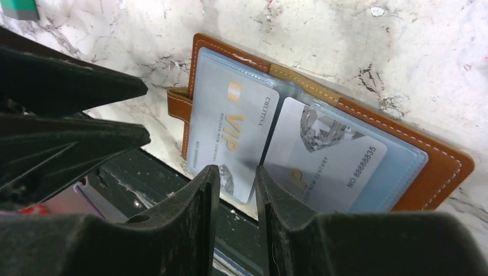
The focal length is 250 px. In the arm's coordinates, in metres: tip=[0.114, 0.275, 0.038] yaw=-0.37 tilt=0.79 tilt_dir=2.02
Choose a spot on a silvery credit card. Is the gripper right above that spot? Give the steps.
Silvery credit card: at (322, 160)
Going straight down, the gripper lands at: (249, 162)
Gap right in the image ≈ 0.046 m
Gap up in the image ≈ 0.015 m
Image right, in the arm's axes = (cos(yaw), sin(yaw)) = (cos(-0.37), sin(-0.37)) = (0.932, -0.362)
Image up, in the arm's axes = (-sin(yaw), cos(yaw)) = (0.362, 0.932)
Move = gap right × image right + gap up × image up = 0.046 × (0.932, -0.362) + 0.015 × (0.362, 0.932) = (0.048, -0.003) m
New position = tip + move = (0.114, 0.275) + (0.048, -0.003) = (0.162, 0.272) m
Distance to move = √(0.048² + (-0.003)²) = 0.048 m
Lined up (within 0.02 m)? 0.048 ≥ 0.02, so no
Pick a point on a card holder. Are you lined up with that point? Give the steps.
Card holder: at (449, 166)
Going straight down, the gripper lands at: (249, 162)
Gap right in the image ≈ 0.097 m
Gap up in the image ≈ 0.024 m
Image right, in the arm's axes = (cos(yaw), sin(yaw)) = (cos(-0.37), sin(-0.37)) = (0.932, -0.362)
Image up, in the arm's axes = (-sin(yaw), cos(yaw)) = (0.362, 0.932)
Move = gap right × image right + gap up × image up = 0.097 × (0.932, -0.362) + 0.024 × (0.362, 0.932) = (0.099, -0.013) m
New position = tip + move = (0.114, 0.275) + (0.099, -0.013) = (0.213, 0.262) m
Distance to move = √(0.099² + (-0.013)²) = 0.100 m
Lined up (within 0.02 m)? 0.100 ≥ 0.02, so no
